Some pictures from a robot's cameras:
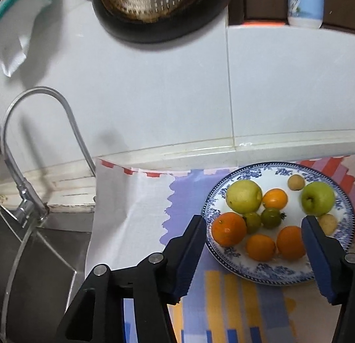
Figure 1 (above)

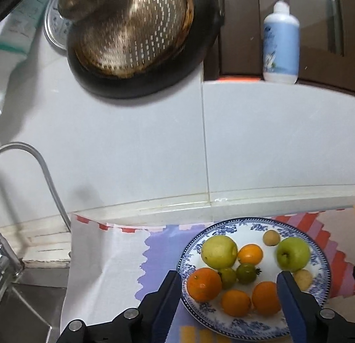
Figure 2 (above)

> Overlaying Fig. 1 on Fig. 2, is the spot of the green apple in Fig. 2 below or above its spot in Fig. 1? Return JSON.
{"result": "below"}
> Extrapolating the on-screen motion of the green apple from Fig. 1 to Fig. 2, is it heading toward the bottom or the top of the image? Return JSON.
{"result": "the bottom"}
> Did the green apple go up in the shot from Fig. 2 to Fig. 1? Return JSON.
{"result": "yes"}
